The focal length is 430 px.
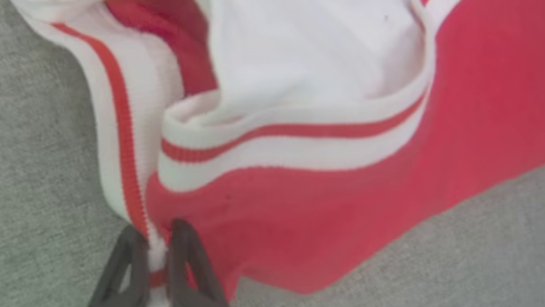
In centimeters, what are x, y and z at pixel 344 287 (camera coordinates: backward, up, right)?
(-14.9, -4.5, 2.4)

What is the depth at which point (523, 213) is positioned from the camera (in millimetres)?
180

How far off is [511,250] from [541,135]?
0.043 metres

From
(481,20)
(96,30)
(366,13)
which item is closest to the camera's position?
(96,30)

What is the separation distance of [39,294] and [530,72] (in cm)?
17.9

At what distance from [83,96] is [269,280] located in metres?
0.080

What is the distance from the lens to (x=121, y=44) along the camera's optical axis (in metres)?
0.105

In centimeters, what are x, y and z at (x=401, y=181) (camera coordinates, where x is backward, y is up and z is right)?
(-14.8, -0.9, 4.0)

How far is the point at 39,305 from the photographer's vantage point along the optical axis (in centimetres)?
10.8

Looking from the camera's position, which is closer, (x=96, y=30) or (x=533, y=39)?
(x=96, y=30)

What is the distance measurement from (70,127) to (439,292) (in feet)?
0.456

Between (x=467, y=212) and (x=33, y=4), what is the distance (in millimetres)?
155

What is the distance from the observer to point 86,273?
0.374 feet

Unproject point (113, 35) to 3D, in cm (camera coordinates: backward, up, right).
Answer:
(-10.7, 3.0, -3.9)

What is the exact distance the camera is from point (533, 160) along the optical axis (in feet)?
0.581

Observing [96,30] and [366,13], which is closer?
[96,30]

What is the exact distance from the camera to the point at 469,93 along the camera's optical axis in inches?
6.41

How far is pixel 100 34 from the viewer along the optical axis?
106 mm

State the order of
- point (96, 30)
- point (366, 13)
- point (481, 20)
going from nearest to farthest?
point (96, 30) → point (366, 13) → point (481, 20)

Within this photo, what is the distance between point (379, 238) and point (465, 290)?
4.6 centimetres

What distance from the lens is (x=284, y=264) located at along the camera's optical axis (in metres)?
0.134

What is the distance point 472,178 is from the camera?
0.165 meters
